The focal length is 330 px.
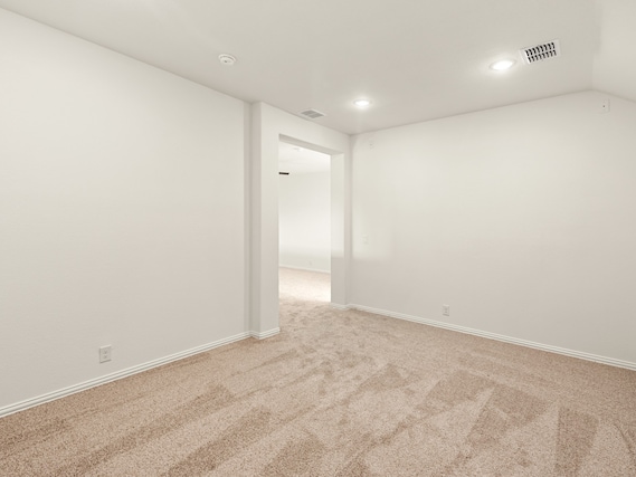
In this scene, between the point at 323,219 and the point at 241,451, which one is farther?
the point at 323,219

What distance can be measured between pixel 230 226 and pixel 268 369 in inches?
61.4

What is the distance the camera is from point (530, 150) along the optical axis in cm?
343

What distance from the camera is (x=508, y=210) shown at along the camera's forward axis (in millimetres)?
3609

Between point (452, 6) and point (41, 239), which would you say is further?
point (41, 239)

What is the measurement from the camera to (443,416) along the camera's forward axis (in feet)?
7.25

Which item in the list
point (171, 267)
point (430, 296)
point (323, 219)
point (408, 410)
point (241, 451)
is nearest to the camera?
point (241, 451)

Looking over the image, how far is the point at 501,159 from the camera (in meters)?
3.64

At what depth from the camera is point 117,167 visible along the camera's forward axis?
2783mm

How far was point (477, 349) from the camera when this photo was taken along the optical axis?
11.2 ft

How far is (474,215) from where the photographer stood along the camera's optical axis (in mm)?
3862

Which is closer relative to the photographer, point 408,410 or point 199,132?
point 408,410

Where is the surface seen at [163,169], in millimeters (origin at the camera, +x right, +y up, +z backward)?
(-1404, 635, -3077)

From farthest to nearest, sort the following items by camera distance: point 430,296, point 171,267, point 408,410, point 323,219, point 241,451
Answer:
1. point 323,219
2. point 430,296
3. point 171,267
4. point 408,410
5. point 241,451

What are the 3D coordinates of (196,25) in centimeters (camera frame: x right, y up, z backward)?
(-84, 148, -232)

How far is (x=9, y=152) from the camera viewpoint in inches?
90.4

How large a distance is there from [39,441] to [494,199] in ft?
14.4

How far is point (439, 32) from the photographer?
226cm

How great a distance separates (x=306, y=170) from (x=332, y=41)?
20.1 feet

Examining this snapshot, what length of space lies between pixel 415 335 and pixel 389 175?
2197 mm

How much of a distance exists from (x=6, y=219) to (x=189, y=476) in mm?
2037

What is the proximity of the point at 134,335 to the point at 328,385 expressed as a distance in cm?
172

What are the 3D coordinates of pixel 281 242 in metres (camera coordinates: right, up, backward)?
(-1.05, -0.13, -9.63)
